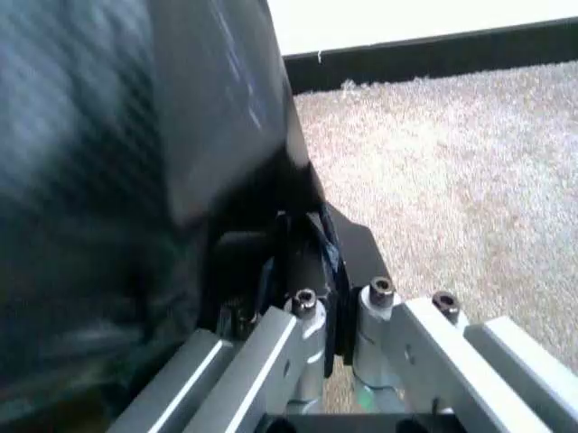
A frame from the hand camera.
What's the depth to the spot at pixel (414, 231) in m?
The depth is 0.344 meters.
What's the depth to the spot at pixel (347, 236) in m?
The depth is 0.112 meters.
What's the depth to the spot at pixel (344, 269) in m?
The depth is 0.099 meters.
